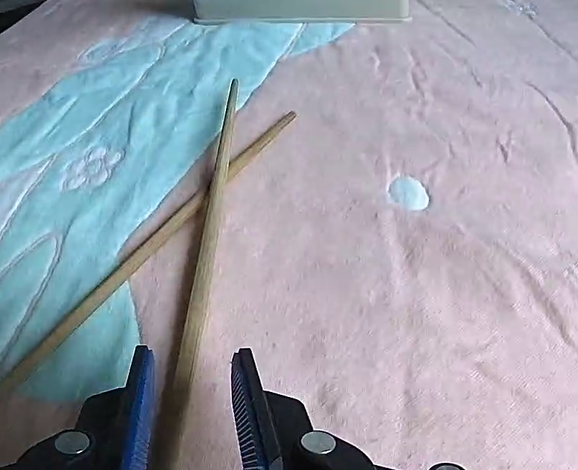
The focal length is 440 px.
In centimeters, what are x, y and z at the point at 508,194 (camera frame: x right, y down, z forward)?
(10.9, -2.0, 19.8)

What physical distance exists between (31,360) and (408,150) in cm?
20.3

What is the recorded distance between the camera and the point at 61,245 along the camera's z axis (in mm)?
196

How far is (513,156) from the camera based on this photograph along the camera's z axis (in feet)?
0.71

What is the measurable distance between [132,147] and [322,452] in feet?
0.70

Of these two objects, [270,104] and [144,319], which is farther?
[270,104]

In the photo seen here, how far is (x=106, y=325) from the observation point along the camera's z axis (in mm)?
164

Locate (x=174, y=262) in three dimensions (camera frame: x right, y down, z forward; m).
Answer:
(-0.048, 0.012, 0.183)

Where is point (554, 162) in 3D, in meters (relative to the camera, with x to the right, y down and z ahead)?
(0.151, -0.040, 0.212)

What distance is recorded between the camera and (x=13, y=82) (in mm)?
334

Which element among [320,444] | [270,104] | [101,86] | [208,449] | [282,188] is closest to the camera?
[320,444]

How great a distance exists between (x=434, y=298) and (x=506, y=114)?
0.481 feet

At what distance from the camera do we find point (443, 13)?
1.146ft

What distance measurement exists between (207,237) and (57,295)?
72mm

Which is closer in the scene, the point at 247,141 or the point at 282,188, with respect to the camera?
the point at 282,188

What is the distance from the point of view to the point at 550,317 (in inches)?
6.04

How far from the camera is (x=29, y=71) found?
1.129 ft

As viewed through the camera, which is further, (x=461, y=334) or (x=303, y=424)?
(x=461, y=334)

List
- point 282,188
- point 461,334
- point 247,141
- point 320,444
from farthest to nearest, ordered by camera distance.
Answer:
point 247,141 > point 282,188 > point 461,334 > point 320,444

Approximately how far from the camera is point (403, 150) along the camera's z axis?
22.2 cm

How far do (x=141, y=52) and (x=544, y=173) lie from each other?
309 millimetres

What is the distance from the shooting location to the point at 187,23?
0.37 m

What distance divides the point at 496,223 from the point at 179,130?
0.18 metres
